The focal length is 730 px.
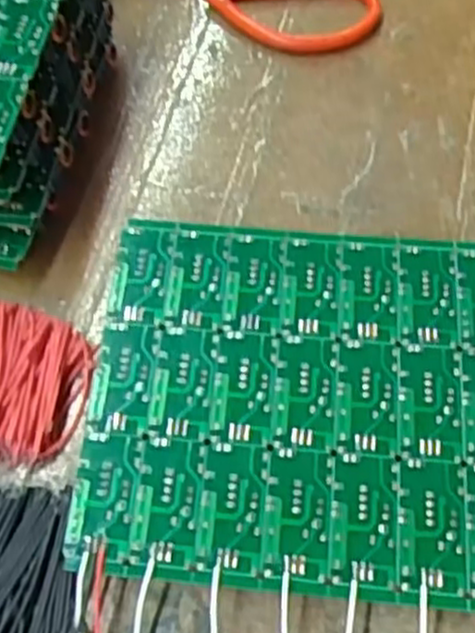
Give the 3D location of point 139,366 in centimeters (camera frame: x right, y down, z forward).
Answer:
(-3.2, 1.6, 24.1)

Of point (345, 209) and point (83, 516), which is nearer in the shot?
point (83, 516)

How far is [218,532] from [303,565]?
2.6 centimetres

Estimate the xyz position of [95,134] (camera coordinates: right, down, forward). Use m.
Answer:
(-0.058, -0.075, 0.293)

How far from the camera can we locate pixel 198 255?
0.835 feet

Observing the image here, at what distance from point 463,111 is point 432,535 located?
0.17m

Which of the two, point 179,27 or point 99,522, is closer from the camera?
point 99,522

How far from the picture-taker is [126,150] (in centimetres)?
29.2

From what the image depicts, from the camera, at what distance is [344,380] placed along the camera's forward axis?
23.5 cm

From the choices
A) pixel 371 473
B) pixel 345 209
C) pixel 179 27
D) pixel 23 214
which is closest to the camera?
pixel 371 473

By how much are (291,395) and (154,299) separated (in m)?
0.06

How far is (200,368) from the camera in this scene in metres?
0.24

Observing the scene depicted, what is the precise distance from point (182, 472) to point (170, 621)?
4.2 cm

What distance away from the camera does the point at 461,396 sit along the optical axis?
0.757 ft

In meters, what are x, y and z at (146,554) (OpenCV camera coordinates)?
(-0.026, 0.069, 0.221)

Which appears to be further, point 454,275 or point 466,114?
point 466,114

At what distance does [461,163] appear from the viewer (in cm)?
27.9

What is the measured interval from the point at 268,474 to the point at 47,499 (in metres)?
0.07

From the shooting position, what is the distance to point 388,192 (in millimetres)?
278

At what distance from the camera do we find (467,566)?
215 mm

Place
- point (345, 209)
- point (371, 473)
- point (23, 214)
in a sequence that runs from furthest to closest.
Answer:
point (345, 209) > point (23, 214) > point (371, 473)

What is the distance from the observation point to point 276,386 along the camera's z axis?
236mm
